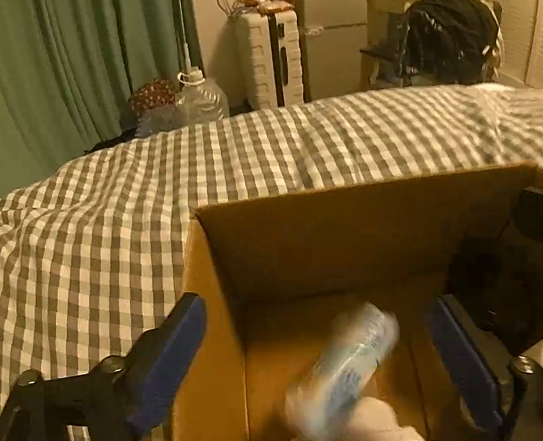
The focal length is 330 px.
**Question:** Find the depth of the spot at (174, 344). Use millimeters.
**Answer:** Maybe 89 millimeters.

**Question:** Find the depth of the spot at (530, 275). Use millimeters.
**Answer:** Maybe 169 millimeters.

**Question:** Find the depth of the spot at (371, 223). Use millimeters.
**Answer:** Maybe 183 millimeters.

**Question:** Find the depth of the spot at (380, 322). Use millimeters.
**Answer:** Maybe 167 millimeters.

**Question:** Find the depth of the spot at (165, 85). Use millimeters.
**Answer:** Maybe 1870 millimeters.

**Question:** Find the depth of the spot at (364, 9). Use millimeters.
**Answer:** Maybe 1528 millimeters.

